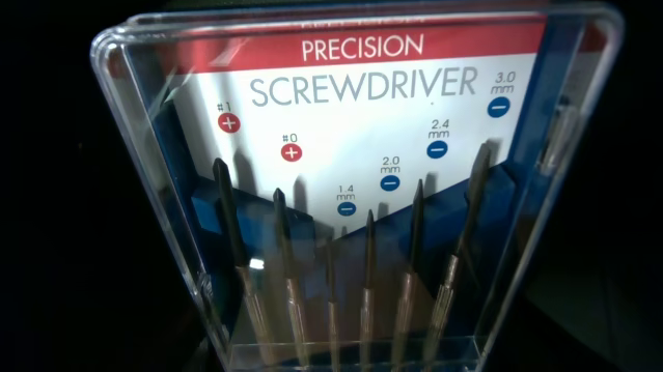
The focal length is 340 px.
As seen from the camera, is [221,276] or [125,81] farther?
[221,276]

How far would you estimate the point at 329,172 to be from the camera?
6.8 centimetres

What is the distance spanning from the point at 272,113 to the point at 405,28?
27 millimetres

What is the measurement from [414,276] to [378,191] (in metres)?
0.025

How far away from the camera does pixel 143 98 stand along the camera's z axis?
0.199ft

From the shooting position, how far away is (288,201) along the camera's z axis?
72 mm

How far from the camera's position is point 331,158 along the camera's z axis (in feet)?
0.218

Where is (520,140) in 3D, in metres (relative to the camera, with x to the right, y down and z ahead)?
(0.038, -0.009, 0.067)

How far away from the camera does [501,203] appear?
7.3cm

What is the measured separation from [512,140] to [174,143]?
67mm

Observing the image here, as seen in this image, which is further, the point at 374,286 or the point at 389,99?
the point at 374,286

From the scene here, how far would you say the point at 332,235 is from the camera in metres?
0.077

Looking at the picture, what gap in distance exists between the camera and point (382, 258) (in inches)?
3.12

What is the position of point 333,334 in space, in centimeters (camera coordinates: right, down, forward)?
(0.1, 4.0, 9.2)

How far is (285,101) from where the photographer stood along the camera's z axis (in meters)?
0.060

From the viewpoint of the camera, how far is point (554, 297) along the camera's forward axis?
0.427 feet

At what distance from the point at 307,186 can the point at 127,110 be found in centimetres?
3.6

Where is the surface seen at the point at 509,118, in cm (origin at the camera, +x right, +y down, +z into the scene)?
(3.4, -1.3, 6.4)

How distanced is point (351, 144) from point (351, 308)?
45mm

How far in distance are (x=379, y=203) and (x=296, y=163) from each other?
0.020 metres
